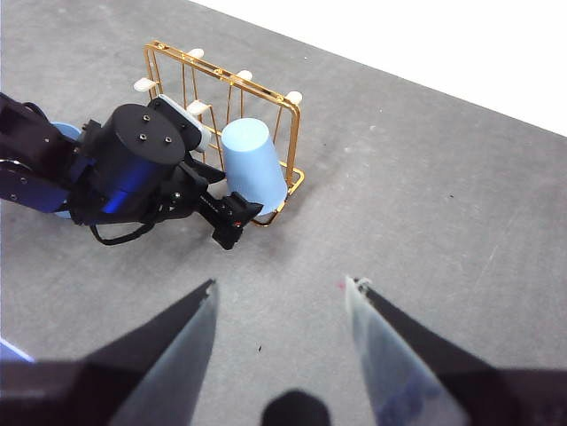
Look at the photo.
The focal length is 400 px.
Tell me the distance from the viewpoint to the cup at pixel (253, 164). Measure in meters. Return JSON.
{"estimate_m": 0.46}
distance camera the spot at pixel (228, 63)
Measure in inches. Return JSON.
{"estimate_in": 31}
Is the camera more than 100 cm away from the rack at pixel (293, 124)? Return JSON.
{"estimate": false}
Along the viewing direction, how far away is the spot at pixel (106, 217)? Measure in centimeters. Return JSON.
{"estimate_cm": 36}
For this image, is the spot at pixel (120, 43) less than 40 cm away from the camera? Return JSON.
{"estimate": false}
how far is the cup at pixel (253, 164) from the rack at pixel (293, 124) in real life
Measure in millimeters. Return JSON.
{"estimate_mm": 74}
